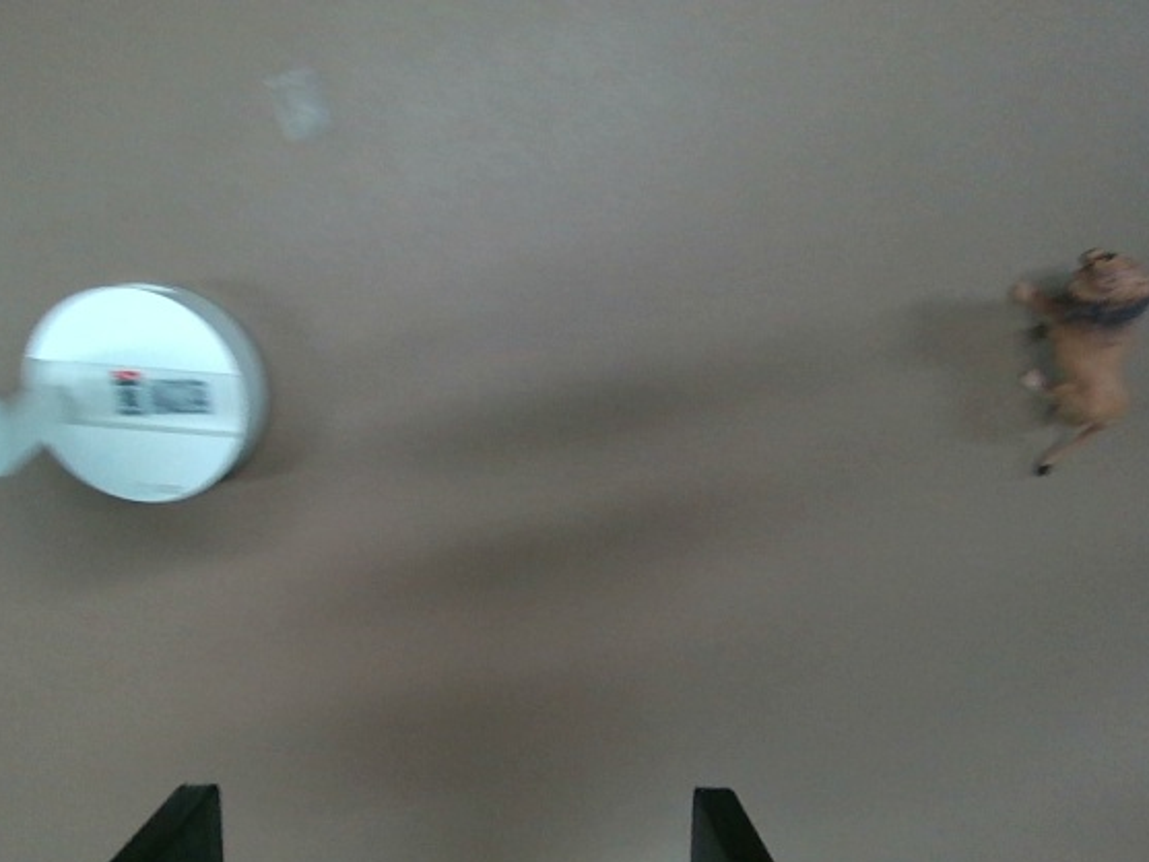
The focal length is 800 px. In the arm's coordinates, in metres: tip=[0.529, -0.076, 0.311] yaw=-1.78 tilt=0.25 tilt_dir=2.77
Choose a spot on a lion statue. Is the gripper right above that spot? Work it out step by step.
Lion statue: pixel (1081, 353)
Spot straight below the gripper: (513, 434)
Gap right in the picture ≈ 0.309 m
Gap up in the picture ≈ 0.045 m
Picture right, in the arm's axes = (cos(yaw), sin(yaw)) = (cos(-1.78), sin(-1.78)) = (-0.208, -0.978)
Picture up, in the arm's axes = (-sin(yaw), cos(yaw)) = (0.978, -0.208)
Move = gap right × picture right + gap up × picture up = 0.309 × (-0.208, -0.978) + 0.045 × (0.978, -0.208) = (-0.020, -0.312) m
New position = tip + move = (0.529, -0.076) + (-0.020, -0.312) = (0.509, -0.388) m
Distance to move = √((-0.020)² + (-0.312)²) = 0.313 m
Lined up (within 0.02 m)? 0.313 ≥ 0.02, so no
